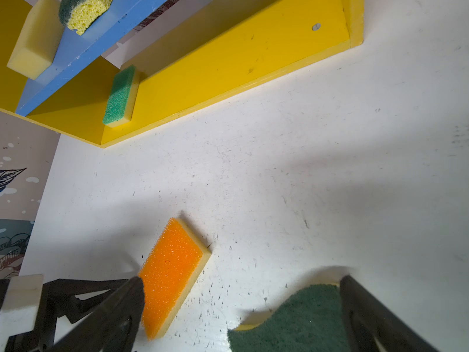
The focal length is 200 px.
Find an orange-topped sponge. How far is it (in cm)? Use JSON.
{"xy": [179, 257], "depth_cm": 24.0}
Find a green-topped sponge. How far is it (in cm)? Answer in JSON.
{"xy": [120, 104], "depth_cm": 38.8}
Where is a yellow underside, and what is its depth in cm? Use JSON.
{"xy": [222, 54], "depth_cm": 30.6}
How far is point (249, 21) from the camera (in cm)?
29.4
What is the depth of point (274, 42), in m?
0.260
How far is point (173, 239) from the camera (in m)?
0.252
